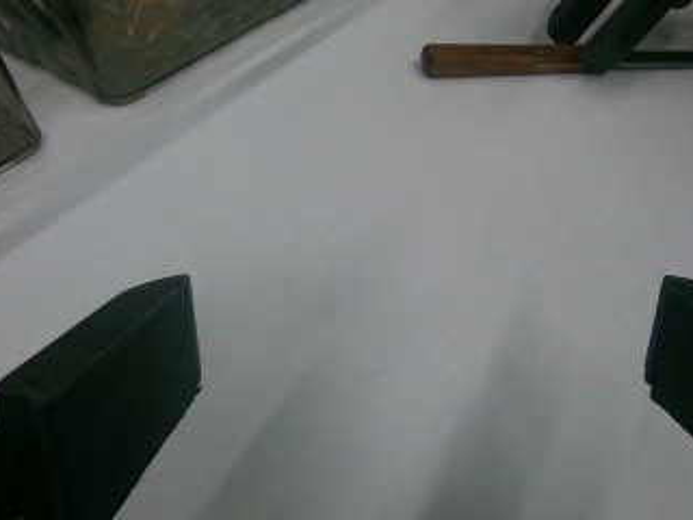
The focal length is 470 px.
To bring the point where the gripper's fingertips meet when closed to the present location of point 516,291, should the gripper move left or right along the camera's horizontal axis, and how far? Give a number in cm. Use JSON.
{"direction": "right", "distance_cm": 3.9}

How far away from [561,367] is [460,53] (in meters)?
0.16

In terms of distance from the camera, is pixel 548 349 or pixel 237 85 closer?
pixel 548 349

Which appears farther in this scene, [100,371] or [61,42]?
[61,42]

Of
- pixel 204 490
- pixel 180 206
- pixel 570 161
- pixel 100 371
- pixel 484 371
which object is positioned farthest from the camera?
pixel 570 161

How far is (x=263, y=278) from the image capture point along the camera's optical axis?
0.15 metres

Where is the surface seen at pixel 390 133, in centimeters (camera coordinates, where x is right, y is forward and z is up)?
(1.9, 19.7, 5.3)

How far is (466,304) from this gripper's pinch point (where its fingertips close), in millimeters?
41

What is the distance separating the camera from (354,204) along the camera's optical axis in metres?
0.17

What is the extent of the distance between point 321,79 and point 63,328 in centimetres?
14.7

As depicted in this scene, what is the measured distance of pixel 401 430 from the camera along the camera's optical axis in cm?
12.3

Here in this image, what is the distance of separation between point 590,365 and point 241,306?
4.18 inches

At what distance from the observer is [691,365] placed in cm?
7.0

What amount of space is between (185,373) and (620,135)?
21.3 cm

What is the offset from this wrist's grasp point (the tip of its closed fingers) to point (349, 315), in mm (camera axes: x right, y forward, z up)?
(-16, 30, -9)

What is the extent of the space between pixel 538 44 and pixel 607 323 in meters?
0.16

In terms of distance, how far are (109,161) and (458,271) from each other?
130mm

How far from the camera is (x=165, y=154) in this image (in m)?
0.18

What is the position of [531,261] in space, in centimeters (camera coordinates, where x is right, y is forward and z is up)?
(6.5, 16.0, 0.0)

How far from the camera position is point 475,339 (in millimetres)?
140

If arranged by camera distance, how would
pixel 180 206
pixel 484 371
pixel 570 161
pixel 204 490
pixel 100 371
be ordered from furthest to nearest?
pixel 570 161, pixel 180 206, pixel 484 371, pixel 204 490, pixel 100 371

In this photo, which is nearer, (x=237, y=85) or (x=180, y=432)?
(x=180, y=432)

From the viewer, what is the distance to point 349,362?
0.13 m

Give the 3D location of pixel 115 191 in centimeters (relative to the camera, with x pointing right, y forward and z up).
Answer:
(-7.9, 16.7, 2.3)

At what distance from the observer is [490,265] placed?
15.8cm

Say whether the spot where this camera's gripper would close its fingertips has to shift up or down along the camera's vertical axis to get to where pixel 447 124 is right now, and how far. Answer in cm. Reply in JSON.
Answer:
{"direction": "up", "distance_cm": 6.7}

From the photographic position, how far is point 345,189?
0.572 ft
